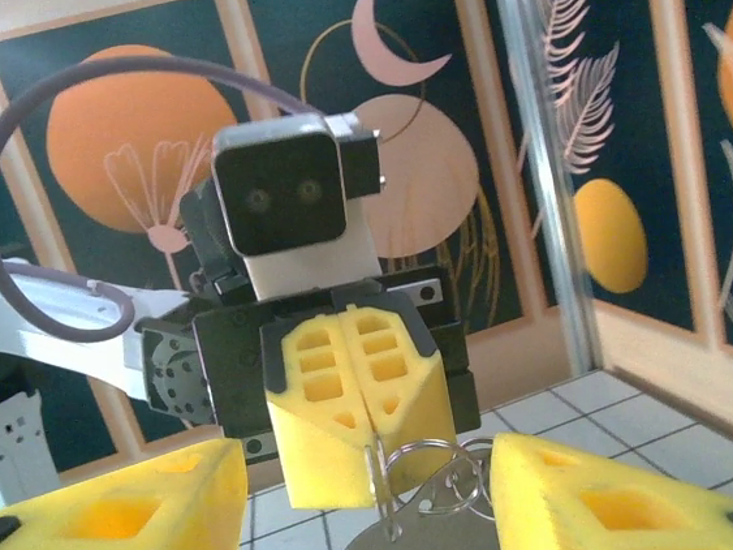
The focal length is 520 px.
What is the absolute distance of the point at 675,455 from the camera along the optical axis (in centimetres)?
62.9

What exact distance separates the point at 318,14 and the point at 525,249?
1.628 feet

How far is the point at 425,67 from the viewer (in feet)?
2.599

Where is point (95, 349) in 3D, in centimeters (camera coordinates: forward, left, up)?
(31.9, 17.1, -4.7)

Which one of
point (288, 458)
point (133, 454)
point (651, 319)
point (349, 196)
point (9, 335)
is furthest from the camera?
point (133, 454)

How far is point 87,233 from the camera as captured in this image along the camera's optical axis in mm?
731

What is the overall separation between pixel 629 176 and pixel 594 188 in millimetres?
80

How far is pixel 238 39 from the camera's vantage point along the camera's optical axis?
2.389ft

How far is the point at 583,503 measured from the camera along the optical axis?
68 millimetres

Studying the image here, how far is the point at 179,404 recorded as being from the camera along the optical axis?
291 mm

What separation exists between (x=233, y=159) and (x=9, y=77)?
28.02 inches

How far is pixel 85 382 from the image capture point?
76.8 centimetres

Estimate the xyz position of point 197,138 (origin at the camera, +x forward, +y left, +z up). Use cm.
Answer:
(74.0, 24.6, 19.8)

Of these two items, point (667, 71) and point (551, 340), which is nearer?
point (667, 71)

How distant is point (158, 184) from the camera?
74.0cm

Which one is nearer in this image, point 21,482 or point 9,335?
point 9,335

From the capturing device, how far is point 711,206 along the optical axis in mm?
585

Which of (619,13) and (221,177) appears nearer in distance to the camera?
(221,177)

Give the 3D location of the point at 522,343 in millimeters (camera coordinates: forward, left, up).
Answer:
(905, -273, -120)

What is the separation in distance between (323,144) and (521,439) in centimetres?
11.6

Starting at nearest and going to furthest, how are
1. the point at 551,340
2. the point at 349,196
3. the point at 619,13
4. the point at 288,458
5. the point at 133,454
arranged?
the point at 288,458 → the point at 349,196 → the point at 619,13 → the point at 133,454 → the point at 551,340

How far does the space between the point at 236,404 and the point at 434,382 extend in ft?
0.288

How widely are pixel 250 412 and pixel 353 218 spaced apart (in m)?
0.083
